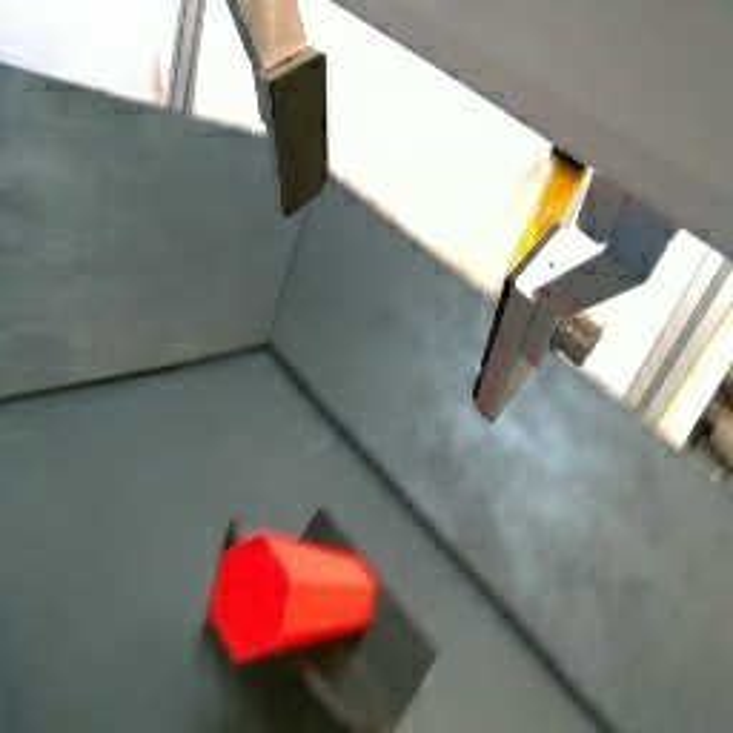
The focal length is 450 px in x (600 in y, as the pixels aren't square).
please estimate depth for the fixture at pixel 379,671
31.5 cm
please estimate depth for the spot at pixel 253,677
28.8 cm
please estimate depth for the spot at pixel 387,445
48.2 cm
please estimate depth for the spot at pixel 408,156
67.2 cm
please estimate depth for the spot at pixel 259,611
19.4 cm
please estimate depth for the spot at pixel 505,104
7.6 cm
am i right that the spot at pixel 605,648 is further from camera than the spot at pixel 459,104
No
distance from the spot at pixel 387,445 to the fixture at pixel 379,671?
19.6 cm
